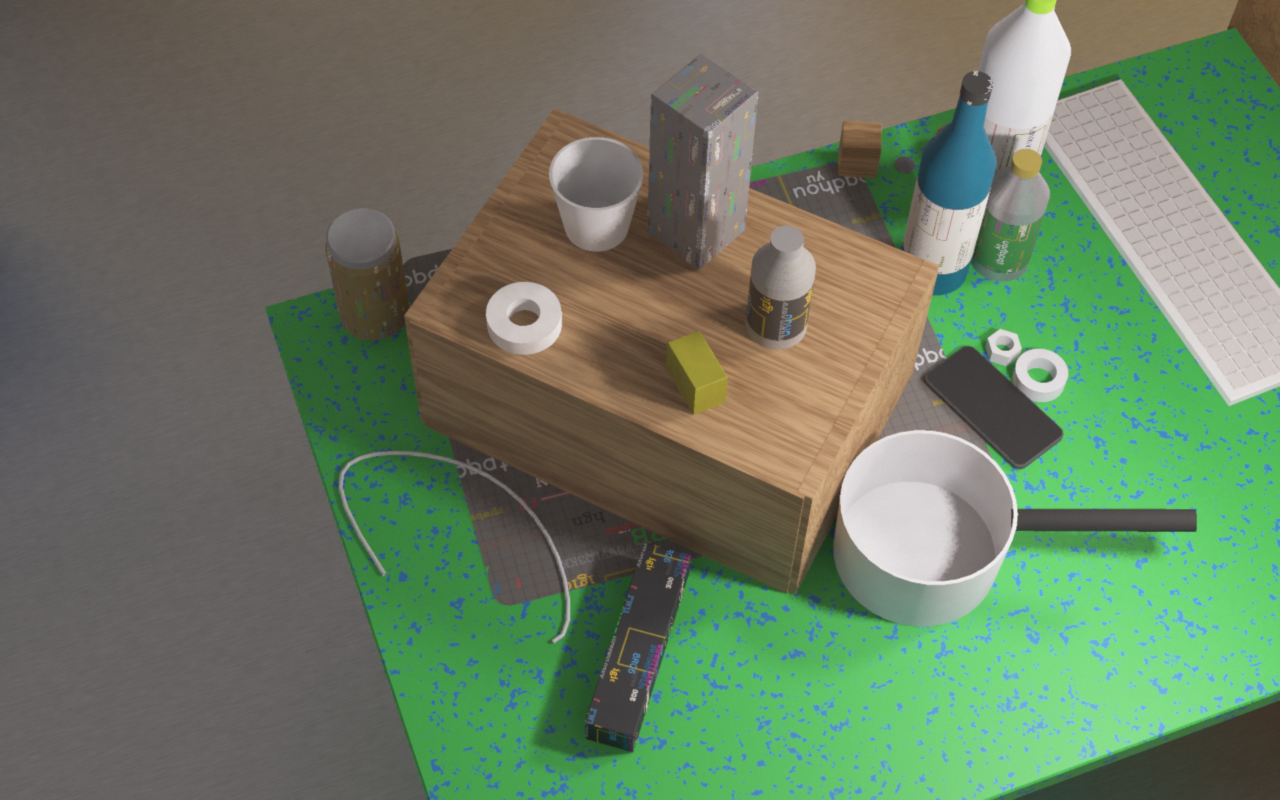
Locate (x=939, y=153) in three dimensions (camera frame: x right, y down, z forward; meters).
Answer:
(0.302, -0.249, 1.903)

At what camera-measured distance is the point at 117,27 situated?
10.496 feet

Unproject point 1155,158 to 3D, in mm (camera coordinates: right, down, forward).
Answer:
(590, -276, 2158)

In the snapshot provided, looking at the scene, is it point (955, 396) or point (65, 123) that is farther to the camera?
point (65, 123)

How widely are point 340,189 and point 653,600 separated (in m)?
1.40

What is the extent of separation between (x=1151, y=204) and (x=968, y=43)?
1.15 meters

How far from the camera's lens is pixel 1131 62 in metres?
2.26

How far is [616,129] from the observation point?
3.09 meters

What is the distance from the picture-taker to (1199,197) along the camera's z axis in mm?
2124

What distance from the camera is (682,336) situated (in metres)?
1.80

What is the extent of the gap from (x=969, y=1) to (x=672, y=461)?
68.88 inches

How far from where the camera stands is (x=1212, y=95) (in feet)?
7.31

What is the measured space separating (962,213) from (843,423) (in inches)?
12.73

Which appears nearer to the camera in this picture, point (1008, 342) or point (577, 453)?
point (577, 453)

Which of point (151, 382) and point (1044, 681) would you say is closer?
point (1044, 681)

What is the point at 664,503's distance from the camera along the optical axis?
1.84 m

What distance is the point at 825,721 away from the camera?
5.893 ft
